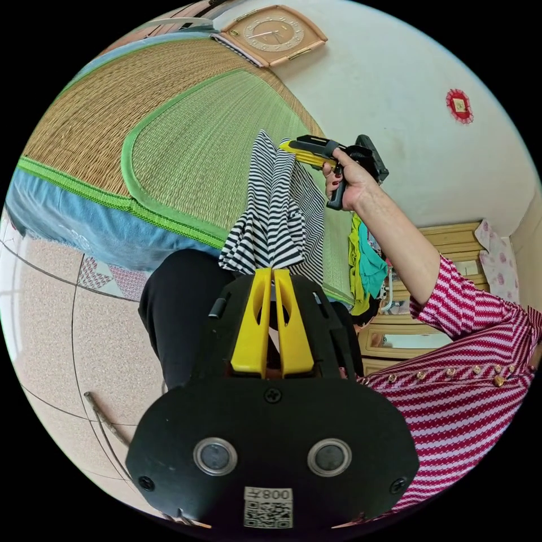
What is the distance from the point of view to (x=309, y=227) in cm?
53.3

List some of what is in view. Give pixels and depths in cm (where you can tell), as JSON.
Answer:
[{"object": "wooden cabinet", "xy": [451, 243]}, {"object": "green woven mat", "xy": [192, 147], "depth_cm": 23.0}, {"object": "straw mat", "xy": [113, 101]}]

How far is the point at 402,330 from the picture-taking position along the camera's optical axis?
5.542 feet

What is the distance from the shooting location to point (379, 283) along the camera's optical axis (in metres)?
1.265

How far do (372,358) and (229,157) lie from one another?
2547 millimetres

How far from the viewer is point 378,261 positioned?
50.14 inches

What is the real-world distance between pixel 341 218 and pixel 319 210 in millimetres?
477

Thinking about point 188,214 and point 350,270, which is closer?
point 188,214

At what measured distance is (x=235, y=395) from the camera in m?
0.047

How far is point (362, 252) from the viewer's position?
1.260 m

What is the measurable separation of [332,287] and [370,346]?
1.834 metres

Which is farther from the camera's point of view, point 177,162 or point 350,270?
point 350,270

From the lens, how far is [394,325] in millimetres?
1807

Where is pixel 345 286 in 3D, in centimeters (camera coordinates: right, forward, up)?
(41.1, 86.2, -6.3)

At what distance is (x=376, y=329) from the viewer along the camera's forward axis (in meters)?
1.946

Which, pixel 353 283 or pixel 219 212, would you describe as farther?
pixel 353 283

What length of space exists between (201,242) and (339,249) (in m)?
0.778

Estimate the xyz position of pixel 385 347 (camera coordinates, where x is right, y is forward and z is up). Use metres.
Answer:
(1.541, 1.737, -0.998)
